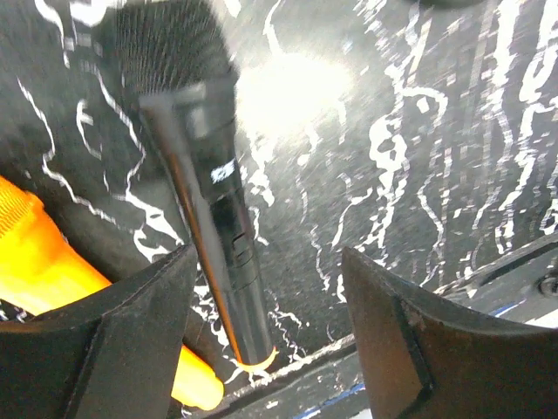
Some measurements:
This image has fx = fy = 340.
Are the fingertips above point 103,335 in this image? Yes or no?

Yes

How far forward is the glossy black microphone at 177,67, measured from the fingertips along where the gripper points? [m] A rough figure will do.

0.04 m

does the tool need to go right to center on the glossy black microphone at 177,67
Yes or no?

No

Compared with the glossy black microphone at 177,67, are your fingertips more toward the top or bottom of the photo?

Bottom

